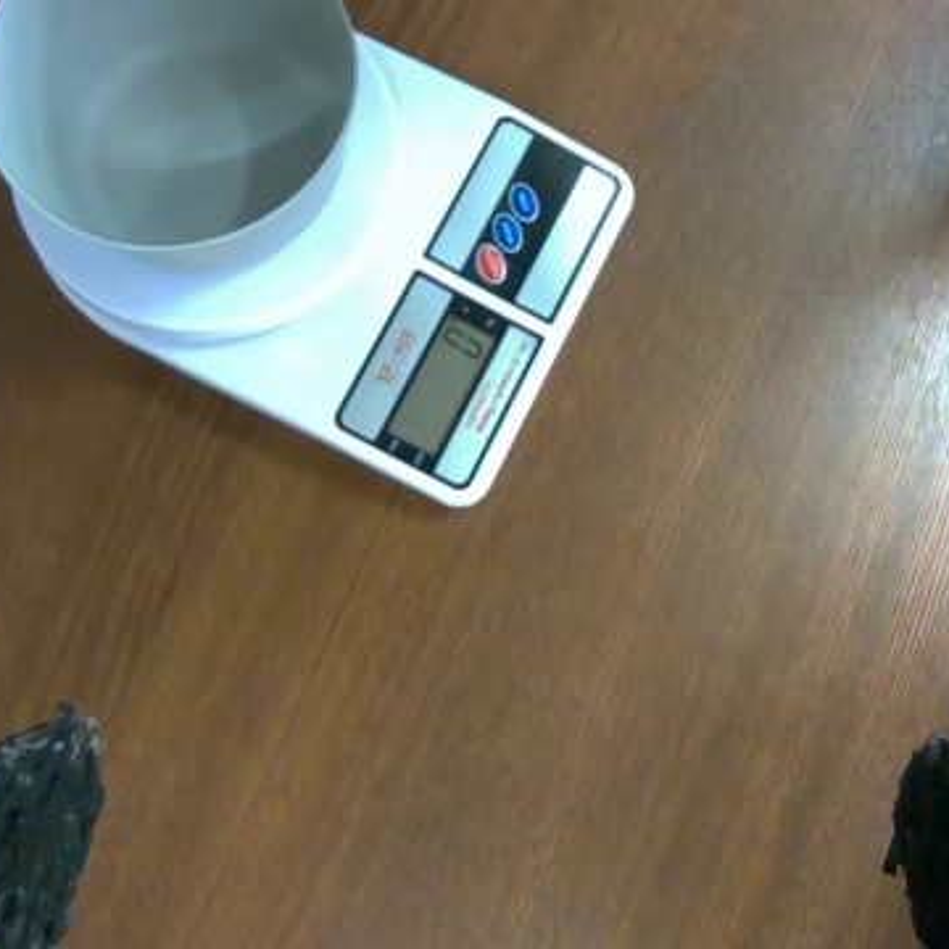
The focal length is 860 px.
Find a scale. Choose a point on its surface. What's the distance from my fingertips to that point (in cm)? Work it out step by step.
Where the fingertips would meet: at (504, 779), depth ≈ 9.5 cm
Scale: at (380, 333), depth ≈ 32.3 cm
Forward = object depth - fingertip depth = 32.3 - 9.5 = 22.8 cm
Right of the fingertips ≈ -4.9 cm
Down from the fingertips ≈ -8.7 cm
Distance = √(forward² + right² + down²) = √(22.8² + (-4.9)² + (-8.7)²) = 24.9 cm
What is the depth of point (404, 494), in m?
0.335
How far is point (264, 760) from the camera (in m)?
0.316
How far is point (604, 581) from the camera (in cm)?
33.2
